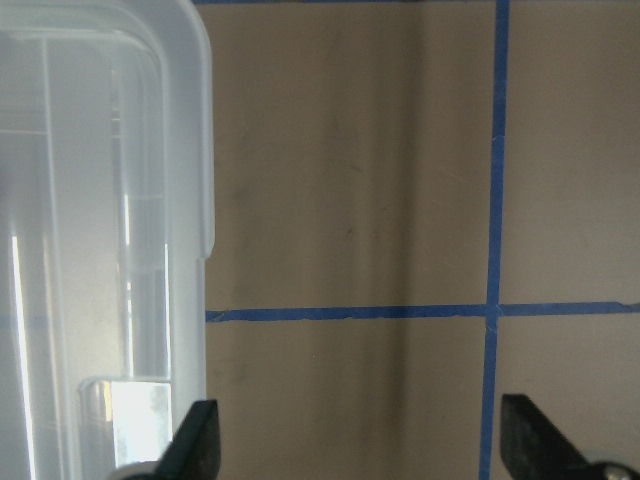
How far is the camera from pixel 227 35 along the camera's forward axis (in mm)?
341

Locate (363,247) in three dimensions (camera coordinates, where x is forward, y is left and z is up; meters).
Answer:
(0.366, -0.033, -0.006)

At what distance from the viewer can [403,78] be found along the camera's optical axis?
0.348 m

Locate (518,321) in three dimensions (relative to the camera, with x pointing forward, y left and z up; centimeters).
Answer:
(37.6, -15.9, -6.6)

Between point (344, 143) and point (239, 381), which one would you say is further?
point (239, 381)

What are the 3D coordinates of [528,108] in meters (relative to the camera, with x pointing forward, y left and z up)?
(0.352, -0.156, 0.100)

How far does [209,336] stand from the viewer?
14.71 inches

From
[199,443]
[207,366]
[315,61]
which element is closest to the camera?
[199,443]

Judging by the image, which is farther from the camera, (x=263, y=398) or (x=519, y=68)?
(x=263, y=398)

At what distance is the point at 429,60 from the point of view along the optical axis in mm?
346

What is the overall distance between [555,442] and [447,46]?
0.303 meters

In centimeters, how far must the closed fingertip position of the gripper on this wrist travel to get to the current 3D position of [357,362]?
22.4

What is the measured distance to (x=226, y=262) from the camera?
366 millimetres

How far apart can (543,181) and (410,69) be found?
134 millimetres

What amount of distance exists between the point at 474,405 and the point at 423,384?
1.85 inches

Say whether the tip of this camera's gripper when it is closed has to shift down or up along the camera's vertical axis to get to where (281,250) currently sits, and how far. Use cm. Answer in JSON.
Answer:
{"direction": "up", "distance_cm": 4.9}

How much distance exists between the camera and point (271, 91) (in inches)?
13.69

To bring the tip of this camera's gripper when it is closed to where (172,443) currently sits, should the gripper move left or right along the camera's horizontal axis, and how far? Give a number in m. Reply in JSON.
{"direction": "left", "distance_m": 0.050}

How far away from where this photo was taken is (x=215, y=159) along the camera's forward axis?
1.161 feet

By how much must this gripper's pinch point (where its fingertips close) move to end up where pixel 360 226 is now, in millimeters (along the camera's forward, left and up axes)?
(203, -18, 68)

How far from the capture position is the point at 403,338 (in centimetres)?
37.7

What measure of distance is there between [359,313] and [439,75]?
19.3 centimetres

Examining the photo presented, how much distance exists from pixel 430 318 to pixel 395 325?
1.13 inches

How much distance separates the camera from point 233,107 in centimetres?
34.9

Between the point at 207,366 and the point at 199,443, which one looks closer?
the point at 199,443

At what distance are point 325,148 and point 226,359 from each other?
0.611ft

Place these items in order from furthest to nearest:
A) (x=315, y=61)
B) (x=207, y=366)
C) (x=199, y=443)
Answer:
(x=207, y=366)
(x=315, y=61)
(x=199, y=443)
